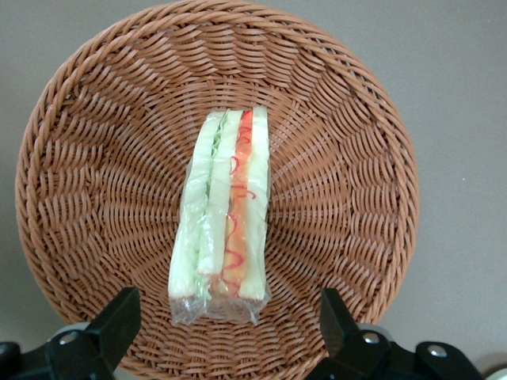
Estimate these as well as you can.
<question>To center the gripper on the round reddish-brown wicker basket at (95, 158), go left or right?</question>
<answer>Left, I think.</answer>
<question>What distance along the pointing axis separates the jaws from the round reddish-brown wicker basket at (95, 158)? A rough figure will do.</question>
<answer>That'd be 11 centimetres.</answer>
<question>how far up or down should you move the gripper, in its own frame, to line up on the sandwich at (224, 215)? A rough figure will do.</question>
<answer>The gripper's vertical error to the sandwich at (224, 215), expressed in its own frame, is 4 centimetres up.</answer>
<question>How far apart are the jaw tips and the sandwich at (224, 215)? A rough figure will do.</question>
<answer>I estimate 4 centimetres.</answer>
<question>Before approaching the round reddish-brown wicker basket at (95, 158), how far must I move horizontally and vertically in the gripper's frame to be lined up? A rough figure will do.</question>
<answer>Shift 12 centimetres to the left and 7 centimetres up.</answer>
